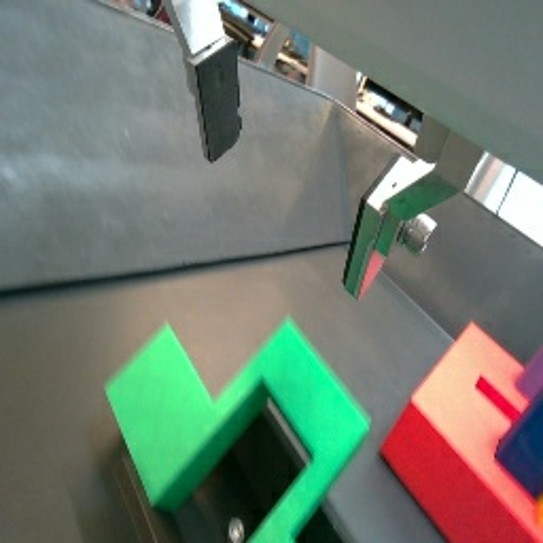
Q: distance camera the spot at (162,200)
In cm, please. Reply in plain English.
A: The estimated depth of the spot at (162,200) from the camera is 33.8 cm.
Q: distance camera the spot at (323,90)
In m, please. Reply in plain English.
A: Along the camera's viewing axis, the spot at (323,90) is 1.455 m out.
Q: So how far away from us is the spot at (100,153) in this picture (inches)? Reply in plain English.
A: The range from the camera to the spot at (100,153) is 11.8 in.
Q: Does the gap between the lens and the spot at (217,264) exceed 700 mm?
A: no
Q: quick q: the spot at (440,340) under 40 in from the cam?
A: yes
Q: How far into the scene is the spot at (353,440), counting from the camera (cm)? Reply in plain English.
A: The camera is separated from the spot at (353,440) by 15.9 cm.
